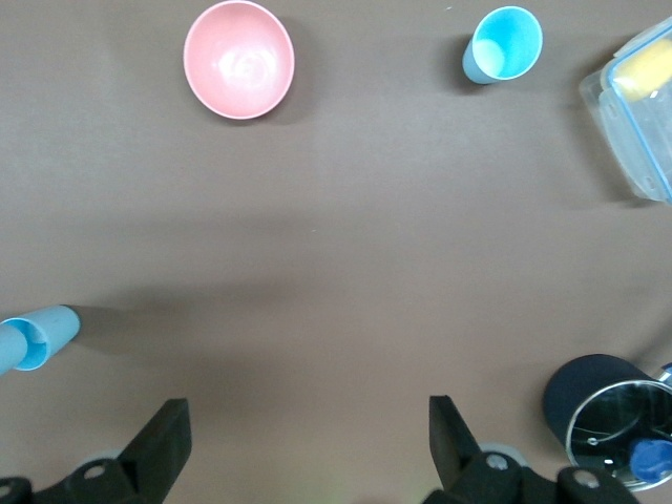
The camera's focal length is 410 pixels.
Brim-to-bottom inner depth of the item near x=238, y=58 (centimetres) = 3.5 cm
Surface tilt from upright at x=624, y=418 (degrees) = 81°
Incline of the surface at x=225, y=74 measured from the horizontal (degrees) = 19°
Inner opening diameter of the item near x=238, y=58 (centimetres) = 12.5 cm
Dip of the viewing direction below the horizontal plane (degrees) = 78°
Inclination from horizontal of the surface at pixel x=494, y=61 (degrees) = 5°
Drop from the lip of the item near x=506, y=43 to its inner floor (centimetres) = 6.8 cm
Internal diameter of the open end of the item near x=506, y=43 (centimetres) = 6.8 cm
